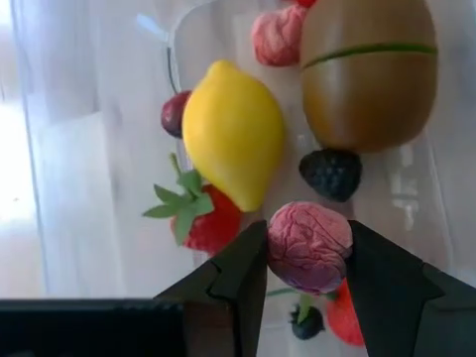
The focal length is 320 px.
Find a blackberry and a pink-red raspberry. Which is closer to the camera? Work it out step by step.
Blackberry: pixel (331, 174), depth ≈ 13.3 cm
Pink-red raspberry: pixel (308, 246), depth ≈ 9.0 cm
Compare the depths: 9.0 < 13.3
Answer: pink-red raspberry
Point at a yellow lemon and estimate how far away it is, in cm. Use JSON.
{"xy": [232, 134], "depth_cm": 12.7}
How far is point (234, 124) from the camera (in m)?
0.126
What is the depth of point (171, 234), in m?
0.173
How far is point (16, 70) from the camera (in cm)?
19.7
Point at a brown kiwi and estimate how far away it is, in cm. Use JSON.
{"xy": [368, 73], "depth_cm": 10.3}
